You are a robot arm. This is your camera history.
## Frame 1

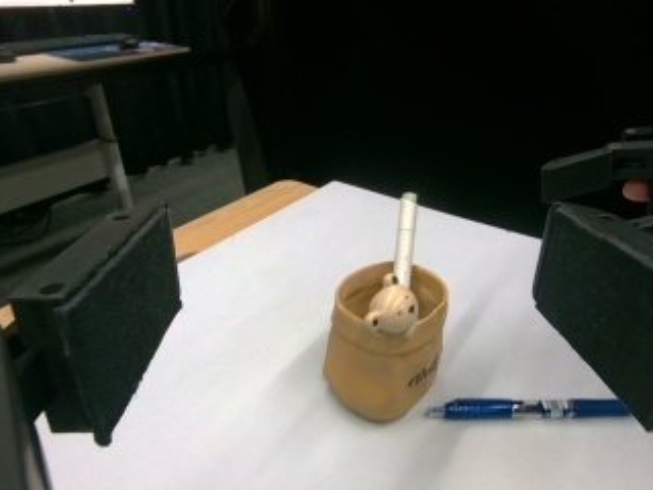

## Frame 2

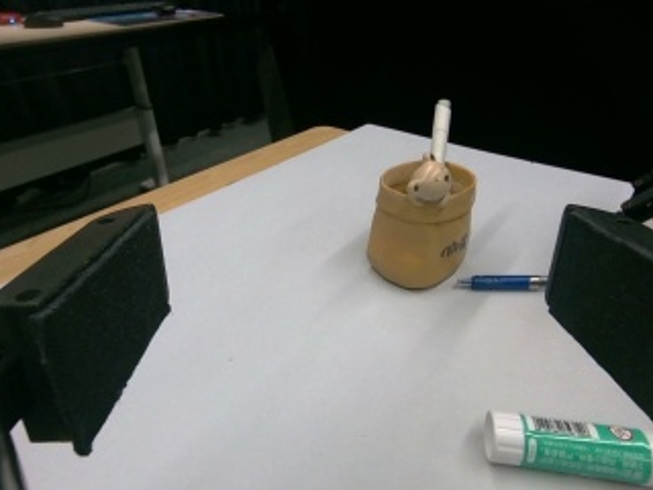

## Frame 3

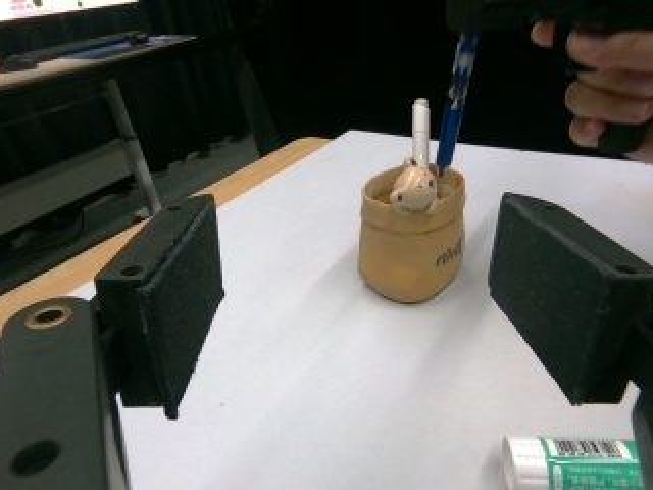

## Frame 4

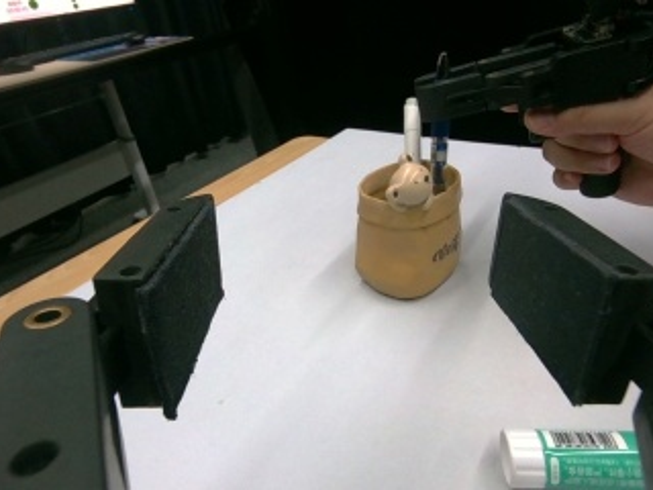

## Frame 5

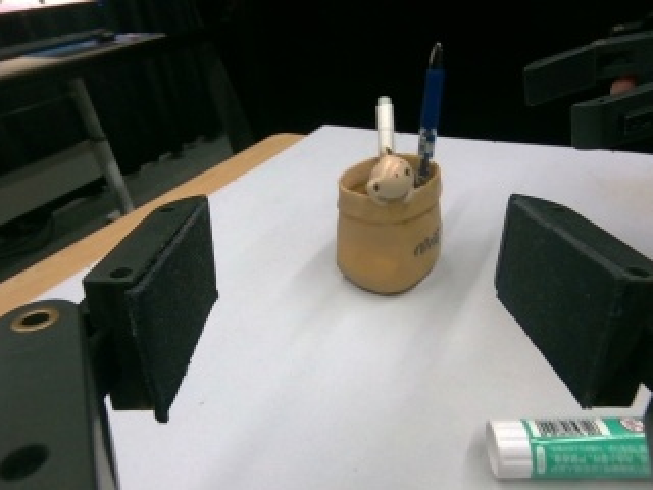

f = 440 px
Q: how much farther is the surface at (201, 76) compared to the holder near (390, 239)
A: approx. 2.350 meters
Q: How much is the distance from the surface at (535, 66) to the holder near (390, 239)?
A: approx. 0.137 meters
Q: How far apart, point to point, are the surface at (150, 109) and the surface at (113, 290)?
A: approx. 2.616 meters
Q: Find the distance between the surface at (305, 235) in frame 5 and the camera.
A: approx. 0.411 meters
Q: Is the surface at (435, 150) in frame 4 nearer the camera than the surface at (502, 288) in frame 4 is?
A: no
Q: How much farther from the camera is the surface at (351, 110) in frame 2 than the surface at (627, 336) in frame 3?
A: 1.305 meters
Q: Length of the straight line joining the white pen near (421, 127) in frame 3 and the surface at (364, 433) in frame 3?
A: approx. 0.221 meters
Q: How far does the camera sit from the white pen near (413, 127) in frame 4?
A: approx. 0.299 meters
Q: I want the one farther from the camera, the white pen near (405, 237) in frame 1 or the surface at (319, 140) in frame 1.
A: the surface at (319, 140) in frame 1
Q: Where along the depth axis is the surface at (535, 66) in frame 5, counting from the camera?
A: approx. 0.264 meters
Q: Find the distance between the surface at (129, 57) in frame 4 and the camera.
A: approx. 1.190 meters
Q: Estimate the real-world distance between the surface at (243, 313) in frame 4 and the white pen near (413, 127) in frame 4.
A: approx. 0.184 meters
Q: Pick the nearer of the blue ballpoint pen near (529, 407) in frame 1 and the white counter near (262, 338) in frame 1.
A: the blue ballpoint pen
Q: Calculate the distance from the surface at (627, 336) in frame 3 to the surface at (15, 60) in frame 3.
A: approx. 1.549 meters
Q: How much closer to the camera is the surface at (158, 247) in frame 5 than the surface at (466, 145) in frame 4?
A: 0.483 meters
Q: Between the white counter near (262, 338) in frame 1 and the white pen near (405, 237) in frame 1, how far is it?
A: approx. 0.147 meters
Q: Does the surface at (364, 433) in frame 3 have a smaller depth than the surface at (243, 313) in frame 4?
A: yes
